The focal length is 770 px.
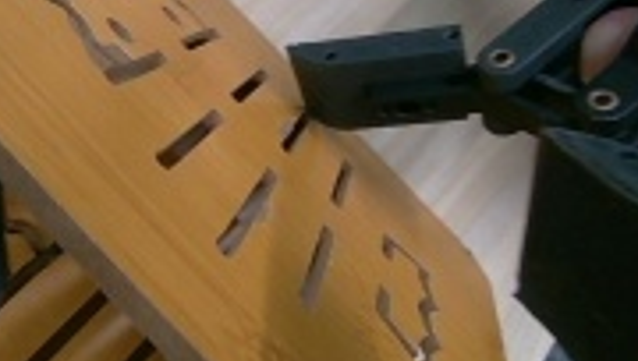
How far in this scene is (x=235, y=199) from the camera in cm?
13.0

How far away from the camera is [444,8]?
0.869 feet

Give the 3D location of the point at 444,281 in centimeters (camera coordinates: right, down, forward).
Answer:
(2.8, 2.3, 18.8)

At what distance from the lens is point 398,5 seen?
0.26 m

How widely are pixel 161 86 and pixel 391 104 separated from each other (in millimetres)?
65

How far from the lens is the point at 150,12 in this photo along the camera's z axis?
15.6 centimetres

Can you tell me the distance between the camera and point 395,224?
188 mm

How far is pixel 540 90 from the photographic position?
0.17 m

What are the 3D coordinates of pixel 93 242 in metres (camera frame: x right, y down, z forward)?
(-0.027, 0.008, 0.091)

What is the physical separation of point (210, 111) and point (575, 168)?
7.5 centimetres

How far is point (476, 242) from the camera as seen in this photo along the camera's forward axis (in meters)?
0.24

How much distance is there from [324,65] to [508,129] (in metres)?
0.04

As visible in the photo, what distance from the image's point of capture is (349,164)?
0.619 ft

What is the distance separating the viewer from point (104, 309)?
0.542 feet

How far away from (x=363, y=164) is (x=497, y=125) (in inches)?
1.35

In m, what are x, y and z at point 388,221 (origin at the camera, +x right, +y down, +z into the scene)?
(0.015, 0.009, 0.185)

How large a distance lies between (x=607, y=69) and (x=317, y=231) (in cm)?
6.8
